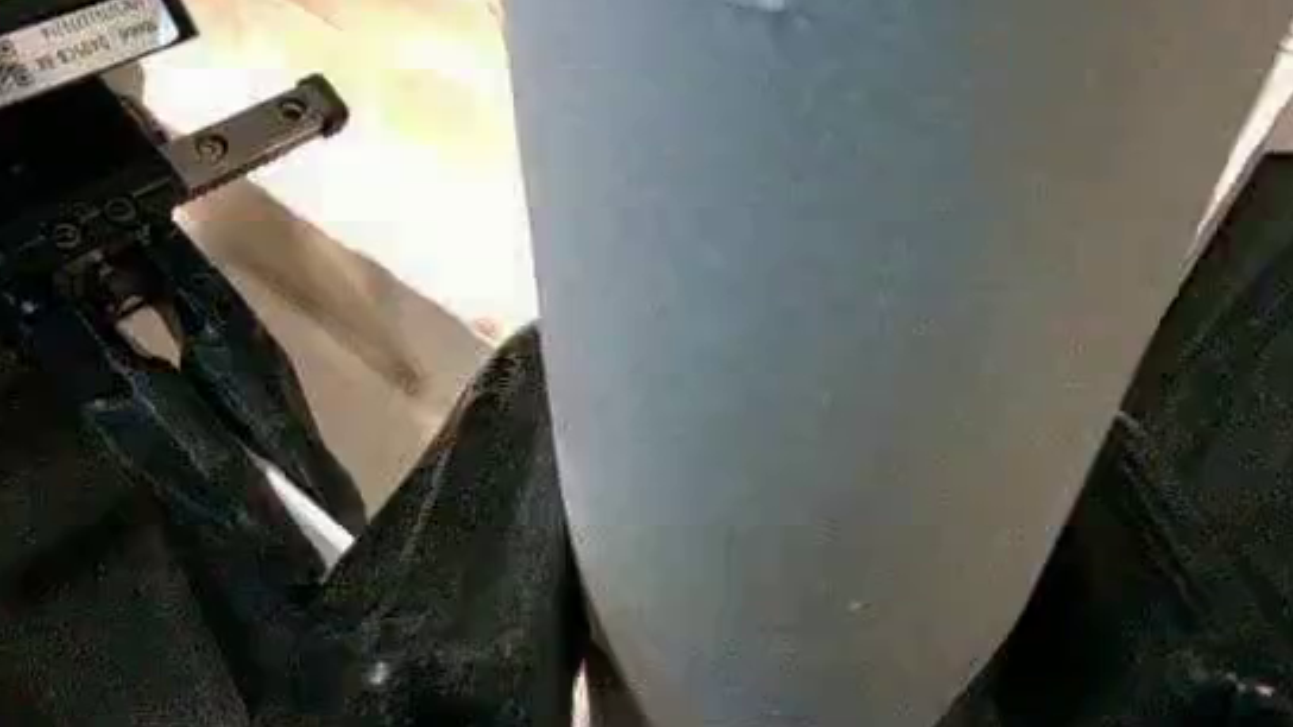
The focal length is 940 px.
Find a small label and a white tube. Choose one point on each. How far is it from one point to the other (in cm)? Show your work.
Small label: at (20, 65), depth ~ 15.5 cm
White tube: at (897, 22), depth ~ 4.3 cm
Offset in the image plane ~ 12.6 cm
Depth offset = 15.5 - 4.3 = 11.2 cm
Total distance = sqrt(offset in the image plane**2 + depth offset**2) = sqrt(12.6**2 + 11.2**2) = 16.9 cm
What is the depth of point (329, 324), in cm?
35.2
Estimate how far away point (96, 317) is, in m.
0.215
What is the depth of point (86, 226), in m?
0.207
